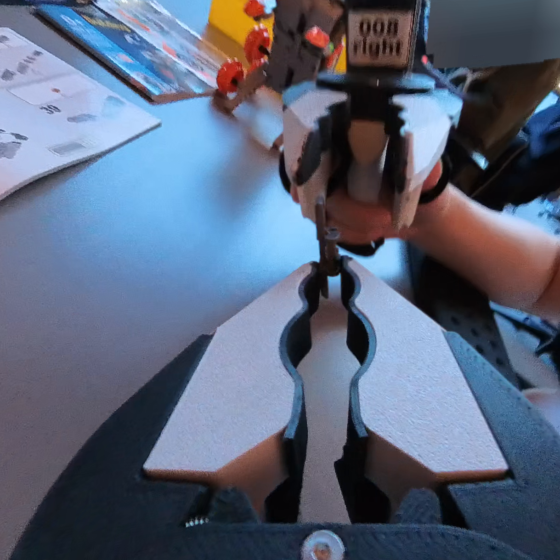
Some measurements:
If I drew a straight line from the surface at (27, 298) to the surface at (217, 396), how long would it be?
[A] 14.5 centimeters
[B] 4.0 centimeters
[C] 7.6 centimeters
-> [A]
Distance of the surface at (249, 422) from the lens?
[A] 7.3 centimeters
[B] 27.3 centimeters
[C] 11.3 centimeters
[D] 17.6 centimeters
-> [A]
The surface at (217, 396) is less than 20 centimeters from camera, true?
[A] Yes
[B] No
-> [A]
